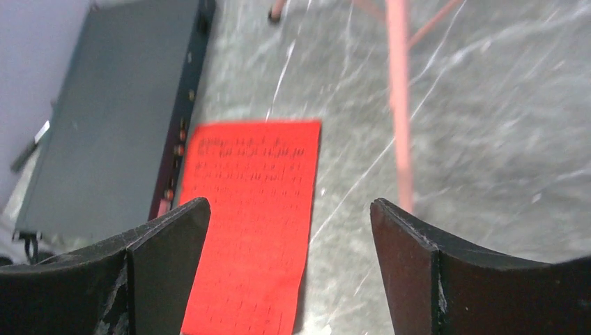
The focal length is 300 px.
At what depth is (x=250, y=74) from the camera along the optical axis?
1.565ft

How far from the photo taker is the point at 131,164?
45.1 centimetres

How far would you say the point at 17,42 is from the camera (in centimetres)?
57.5

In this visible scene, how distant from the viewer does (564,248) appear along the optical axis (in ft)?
0.948

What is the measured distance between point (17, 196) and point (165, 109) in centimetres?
41.2

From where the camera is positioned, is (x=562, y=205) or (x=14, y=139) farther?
(x=14, y=139)

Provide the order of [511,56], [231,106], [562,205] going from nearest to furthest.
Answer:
[562,205] → [511,56] → [231,106]

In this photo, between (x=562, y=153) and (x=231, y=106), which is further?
(x=231, y=106)

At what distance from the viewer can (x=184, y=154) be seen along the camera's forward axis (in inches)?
18.63

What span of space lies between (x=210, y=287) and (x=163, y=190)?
154 millimetres

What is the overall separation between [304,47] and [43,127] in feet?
1.931

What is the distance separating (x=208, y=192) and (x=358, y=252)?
0.229m

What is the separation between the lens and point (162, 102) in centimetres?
46.4

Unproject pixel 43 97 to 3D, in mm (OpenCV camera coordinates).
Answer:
(-543, -145, 630)

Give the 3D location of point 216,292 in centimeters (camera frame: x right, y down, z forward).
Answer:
(-11.1, 16.6, 39.5)

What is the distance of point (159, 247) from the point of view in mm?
100

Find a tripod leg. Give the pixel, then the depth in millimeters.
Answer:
[398, 91], 245 millimeters

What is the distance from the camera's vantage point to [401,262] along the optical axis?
10.4cm
